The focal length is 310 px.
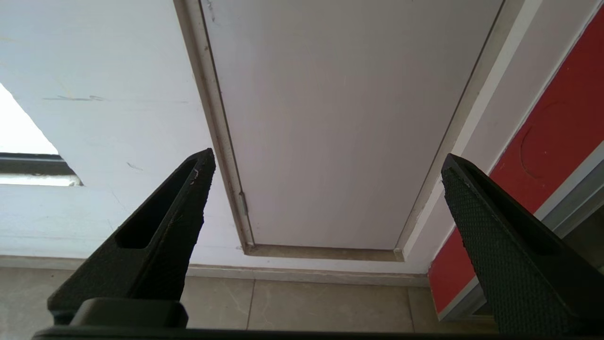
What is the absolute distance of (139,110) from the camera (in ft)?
2.15

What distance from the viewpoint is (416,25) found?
53.7cm

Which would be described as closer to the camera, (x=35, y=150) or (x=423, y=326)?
(x=35, y=150)

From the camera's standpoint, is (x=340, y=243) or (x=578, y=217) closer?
(x=578, y=217)

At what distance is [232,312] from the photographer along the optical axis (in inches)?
44.08

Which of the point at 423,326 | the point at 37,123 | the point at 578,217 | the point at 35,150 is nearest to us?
the point at 578,217

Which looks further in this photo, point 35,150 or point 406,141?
point 35,150

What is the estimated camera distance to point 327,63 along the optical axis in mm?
593

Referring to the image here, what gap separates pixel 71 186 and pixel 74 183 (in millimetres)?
22

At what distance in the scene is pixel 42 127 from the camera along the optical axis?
0.70 metres

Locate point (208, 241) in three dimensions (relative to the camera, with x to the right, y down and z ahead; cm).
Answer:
(-31.7, 23.9, 103.3)

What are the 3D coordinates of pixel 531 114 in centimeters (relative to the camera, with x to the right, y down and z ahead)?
(45.1, -11.0, 60.0)

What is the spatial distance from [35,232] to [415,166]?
1.28 metres

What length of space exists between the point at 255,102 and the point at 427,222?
60.3 centimetres

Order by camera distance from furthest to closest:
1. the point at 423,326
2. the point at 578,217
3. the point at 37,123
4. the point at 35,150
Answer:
the point at 423,326 → the point at 35,150 → the point at 37,123 → the point at 578,217

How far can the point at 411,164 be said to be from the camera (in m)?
0.78

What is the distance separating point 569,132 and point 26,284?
1.75m

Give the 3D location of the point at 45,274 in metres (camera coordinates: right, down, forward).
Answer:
(-1.034, 0.419, 1.212)

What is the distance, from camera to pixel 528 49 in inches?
20.62

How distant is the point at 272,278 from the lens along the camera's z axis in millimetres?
1181

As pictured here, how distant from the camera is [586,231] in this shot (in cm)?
58.3

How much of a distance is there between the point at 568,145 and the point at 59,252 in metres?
1.57

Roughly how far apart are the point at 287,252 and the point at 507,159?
0.73m
